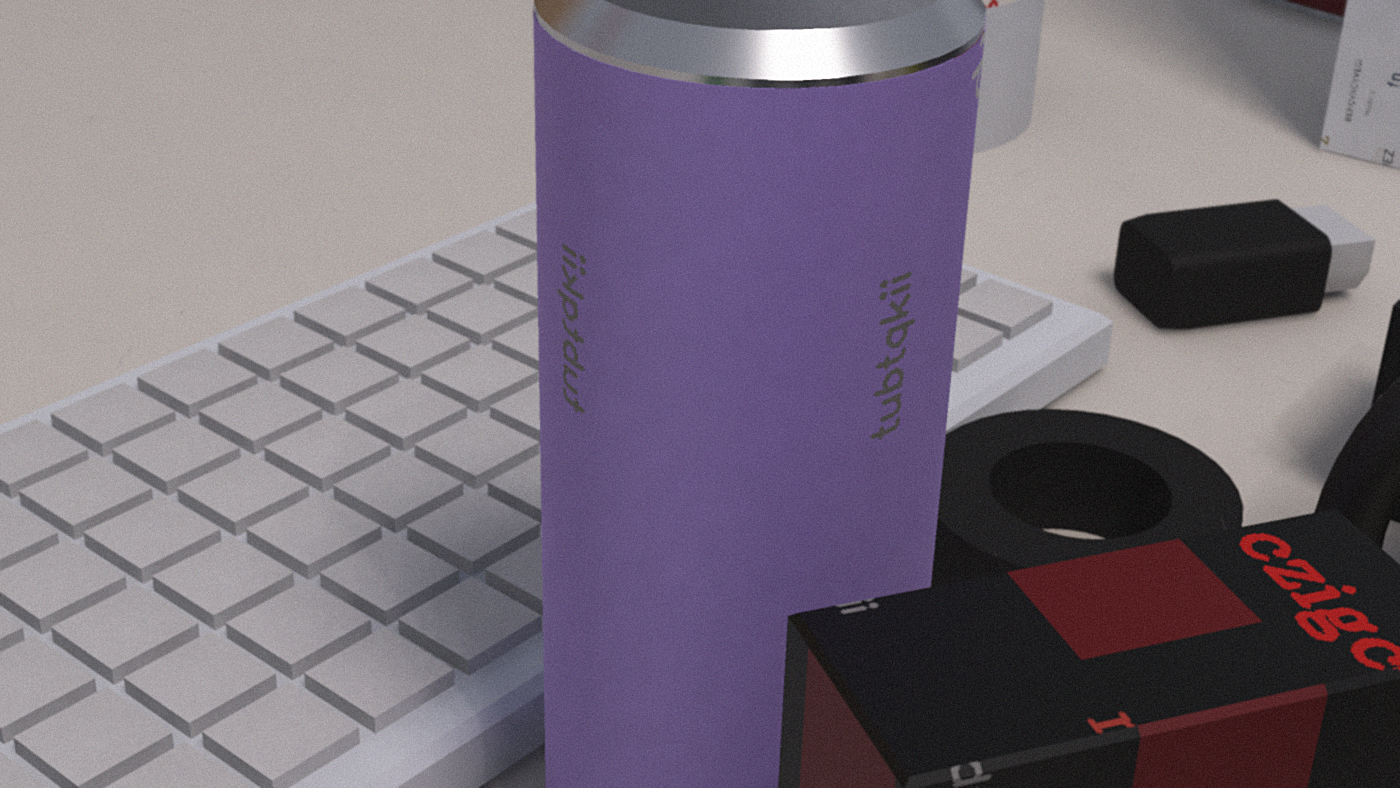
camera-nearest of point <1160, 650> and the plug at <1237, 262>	Point <1160, 650>
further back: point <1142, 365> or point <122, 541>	Point <1142, 365>
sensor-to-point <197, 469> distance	0.358 m
